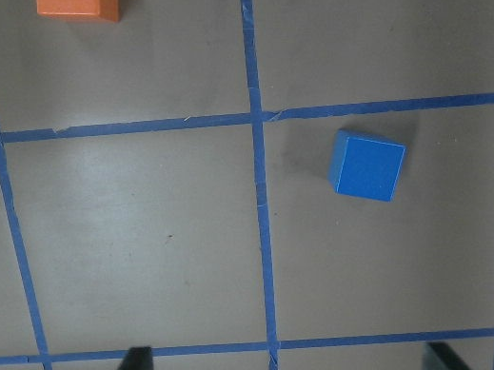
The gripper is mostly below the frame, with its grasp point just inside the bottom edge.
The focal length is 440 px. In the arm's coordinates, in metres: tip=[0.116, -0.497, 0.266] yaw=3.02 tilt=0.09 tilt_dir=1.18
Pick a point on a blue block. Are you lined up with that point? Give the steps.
Blue block: pixel (367, 161)
Where the gripper would land: (271, 201)
Gap right in the picture: about 0.078 m
Gap up in the picture: about 0.044 m
Picture right, in the arm's axes = (cos(yaw), sin(yaw)) = (cos(3.02), sin(3.02)) = (-0.993, 0.121)
Picture up, in the arm's axes = (-sin(yaw), cos(yaw)) = (-0.121, -0.993)
Move = gap right * picture right + gap up * picture up = 0.078 * (-0.993, 0.121) + 0.044 * (-0.121, -0.993) = (-0.083, -0.034) m
Target = tip + move = (0.116, -0.497) + (-0.083, -0.034) = (0.033, -0.531) m
Length of the move = sqrt((-0.083)^2 + (-0.034)^2) = 0.090 m
Lined up (within 0.02 m)? 0.090 >= 0.02, so no
